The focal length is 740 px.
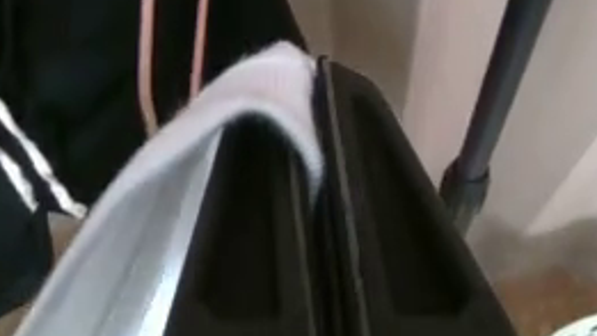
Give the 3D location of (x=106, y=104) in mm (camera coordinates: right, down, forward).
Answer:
(-153, -51, 584)

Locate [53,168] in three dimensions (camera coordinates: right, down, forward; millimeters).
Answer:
(-189, 0, 569)

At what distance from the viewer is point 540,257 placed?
1333 millimetres

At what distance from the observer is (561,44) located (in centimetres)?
80.5

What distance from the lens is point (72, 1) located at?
0.488m

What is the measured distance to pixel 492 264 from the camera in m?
1.322

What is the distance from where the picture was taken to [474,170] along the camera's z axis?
0.494 metres

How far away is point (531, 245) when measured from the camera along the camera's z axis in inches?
50.01

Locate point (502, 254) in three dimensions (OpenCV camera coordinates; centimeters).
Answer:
(34.4, 14.6, 131.2)

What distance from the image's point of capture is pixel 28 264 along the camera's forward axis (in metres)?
0.668

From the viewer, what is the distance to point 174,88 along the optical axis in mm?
617

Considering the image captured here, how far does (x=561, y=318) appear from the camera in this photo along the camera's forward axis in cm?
135.3
